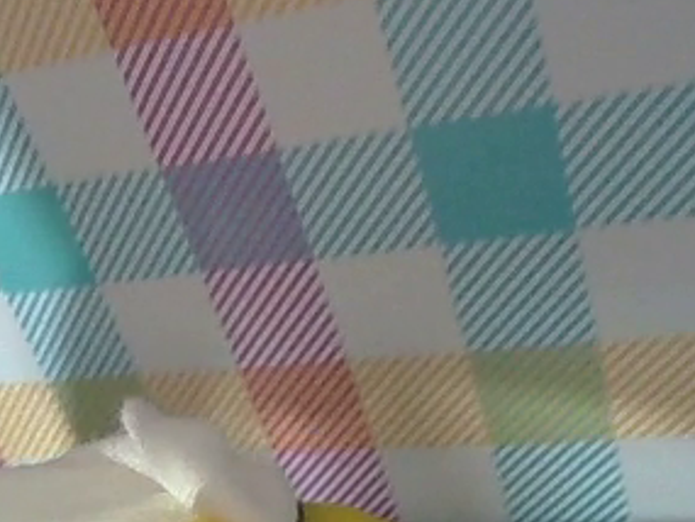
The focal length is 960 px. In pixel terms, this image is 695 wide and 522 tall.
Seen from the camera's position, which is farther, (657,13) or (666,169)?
(666,169)

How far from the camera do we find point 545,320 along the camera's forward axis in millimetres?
649

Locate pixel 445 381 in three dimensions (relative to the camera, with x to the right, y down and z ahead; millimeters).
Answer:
(68, 85, 697)

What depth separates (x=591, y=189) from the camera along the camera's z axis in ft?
1.933

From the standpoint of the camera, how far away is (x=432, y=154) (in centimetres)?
59.6

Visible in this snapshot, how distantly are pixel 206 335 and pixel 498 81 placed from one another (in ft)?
0.972

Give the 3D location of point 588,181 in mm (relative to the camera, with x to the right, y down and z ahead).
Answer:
(145, -48, 587)

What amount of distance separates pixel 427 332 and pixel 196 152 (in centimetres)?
20.2

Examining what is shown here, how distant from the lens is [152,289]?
70.4cm

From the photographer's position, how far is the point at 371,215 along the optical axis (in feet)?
2.065

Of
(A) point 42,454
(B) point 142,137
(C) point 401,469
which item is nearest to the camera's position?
(B) point 142,137

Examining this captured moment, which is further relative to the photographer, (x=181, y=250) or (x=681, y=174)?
(x=181, y=250)

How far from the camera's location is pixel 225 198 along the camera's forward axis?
646 millimetres

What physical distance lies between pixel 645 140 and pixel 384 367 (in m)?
0.246

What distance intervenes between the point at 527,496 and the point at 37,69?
1.545ft

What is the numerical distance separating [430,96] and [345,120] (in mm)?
56

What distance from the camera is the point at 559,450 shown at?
27.94 inches

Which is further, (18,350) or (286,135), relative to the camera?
(18,350)

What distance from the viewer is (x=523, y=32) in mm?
542

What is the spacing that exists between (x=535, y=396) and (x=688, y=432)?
10.4 centimetres

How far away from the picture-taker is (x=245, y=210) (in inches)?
25.53

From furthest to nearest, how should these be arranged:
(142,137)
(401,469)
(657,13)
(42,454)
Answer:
1. (42,454)
2. (401,469)
3. (142,137)
4. (657,13)

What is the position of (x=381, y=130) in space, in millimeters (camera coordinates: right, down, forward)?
(21, -81, 594)
